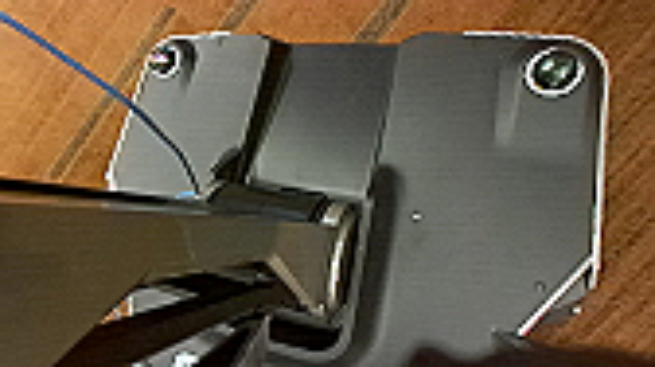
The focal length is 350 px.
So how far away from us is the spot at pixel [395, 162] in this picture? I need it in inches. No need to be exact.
Approx. 16 in.
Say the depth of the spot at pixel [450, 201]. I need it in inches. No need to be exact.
Approx. 16 in.
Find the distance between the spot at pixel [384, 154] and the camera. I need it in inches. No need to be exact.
Approx. 17 in.
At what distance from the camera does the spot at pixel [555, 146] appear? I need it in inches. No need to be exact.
Approx. 15 in.
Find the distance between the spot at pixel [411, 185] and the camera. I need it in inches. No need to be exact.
Approx. 16 in.
